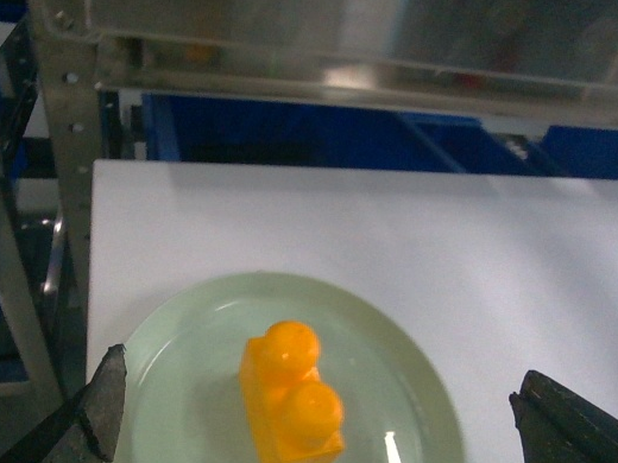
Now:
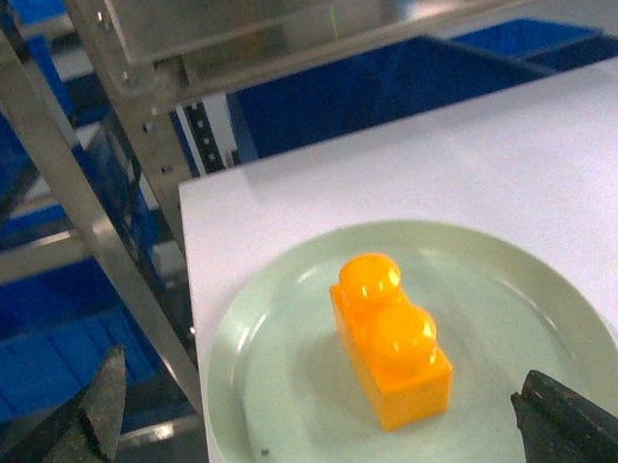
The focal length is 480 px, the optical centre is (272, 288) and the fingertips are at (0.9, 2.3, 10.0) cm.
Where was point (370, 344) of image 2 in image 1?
[279, 410]
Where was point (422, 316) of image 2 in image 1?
[334, 399]
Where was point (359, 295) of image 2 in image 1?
[278, 359]
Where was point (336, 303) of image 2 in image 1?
[251, 355]
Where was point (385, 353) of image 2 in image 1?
[293, 424]
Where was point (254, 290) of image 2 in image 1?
[166, 313]
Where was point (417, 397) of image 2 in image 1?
out of view
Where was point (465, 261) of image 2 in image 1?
[363, 333]
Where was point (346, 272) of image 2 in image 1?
[272, 334]
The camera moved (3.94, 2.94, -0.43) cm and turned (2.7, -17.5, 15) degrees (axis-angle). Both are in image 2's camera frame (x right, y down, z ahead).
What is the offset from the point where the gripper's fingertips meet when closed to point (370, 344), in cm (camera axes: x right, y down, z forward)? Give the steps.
In image 1: (279, 410)
Lens distortion: small
With the camera's turn undone = (279, 410) rotated by (-2.7, 17.5, -15) degrees = (469, 416)
Disparity in x = 469 - 370 = 99 px
Pixels from centre = 469 - 272 = 197 px
Depth = (focal length × move right - pixels from centre × move ahead) / disparity = (480 × 3.94 - 197 × (-0.43)) / 99 = (1891.2 - (-84.71)) / 99 = 1975.91 / 99 = 20.0 cm
Right of the camera = (x - centre x) × depth / focal length = (370 - 272) × 20.0 / 480 = 4.1 cm
Down from the camera = (y - centre y) × depth / focal length = (344 - 288) × 20.0 / 480 = 2.3 cm
Offset = (right, down, depth) - fingertips = (4.1, 2.3, 20.0) - (0.9, 2.3, 10.0) = (3.2, 0.0, 10.0) cm
Between the fingers? no
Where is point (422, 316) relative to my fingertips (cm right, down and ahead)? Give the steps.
In image 1: (334, 399)
Lens distortion: small
With the camera's turn undone = (334, 399) rotated by (-2.7, 17.5, -15) degrees = (529, 393)
Disparity in x = 529 - 422 = 107 px
Pixels from centre = 529 - 272 = 257 px
Depth = (focal length × move right - pixels from centre × move ahead) / disparity = (480 × 3.94 - 257 × (-0.43)) / 107 = (1891.2 - (-110.51)) / 107 = 2001.71 / 107 = 18.7 cm
Right of the camera = (x - centre x) × depth / focal length = (422 - 272) × 18.7 / 480 = 5.8 cm
Down from the camera = (y - centre y) × depth / focal length = (316 - 288) × 18.7 / 480 = 1.1 cm
Offset = (right, down, depth) - fingertips = (5.8, 1.1, 18.7) - (0.9, 2.3, 10.0) = (4.9, -1.2, 8.7) cm
Between the fingers? no
